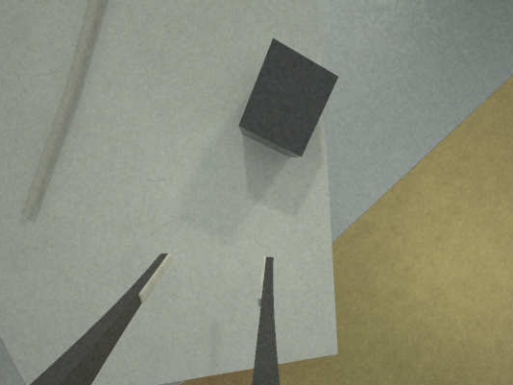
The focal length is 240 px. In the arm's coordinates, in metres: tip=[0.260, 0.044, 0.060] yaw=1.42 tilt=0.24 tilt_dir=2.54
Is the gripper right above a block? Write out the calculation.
Block: pixel (286, 101)
Going straight down, the gripper lands at: (232, 216)
Gap right in the picture ≈ 0.040 m
Gap up in the picture ≈ 0.086 m
Picture right, in the arm's axes = (cos(yaw), sin(yaw)) = (cos(1.42), sin(1.42)) = (0.150, 0.989)
Picture up, in the arm's axes = (-sin(yaw), cos(yaw)) = (-0.989, 0.150)
Move = gap right · picture right + gap up · picture up = 0.040 · (0.150, 0.989) + 0.086 · (-0.989, 0.150) = (-0.079, 0.052) m
Target = tip + move = (0.260, 0.044) + (-0.079, 0.052) = (0.181, 0.096) m
Length of the move = √((-0.079)² + 0.052²) = 0.095 m
Lined up (within 0.02 m)? 0.095 ≥ 0.02, so no
